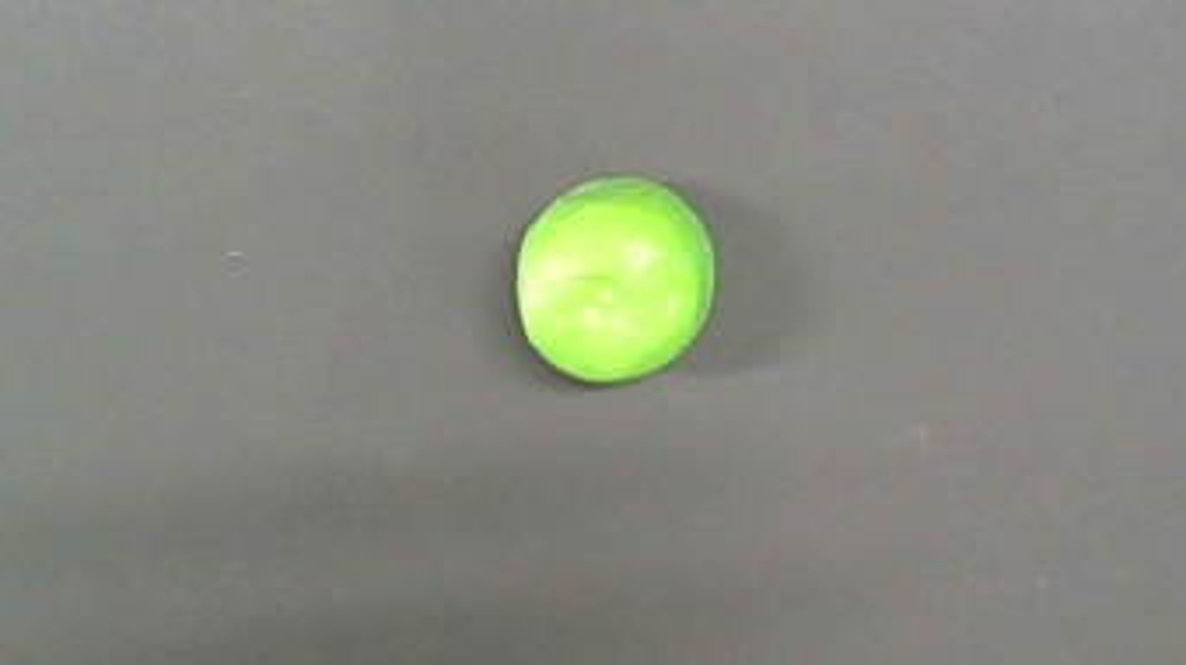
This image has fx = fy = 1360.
how wide the apple is?
Answer:
Around 7.4 cm
i need the depth for the apple
Answer:
Around 48.9 cm
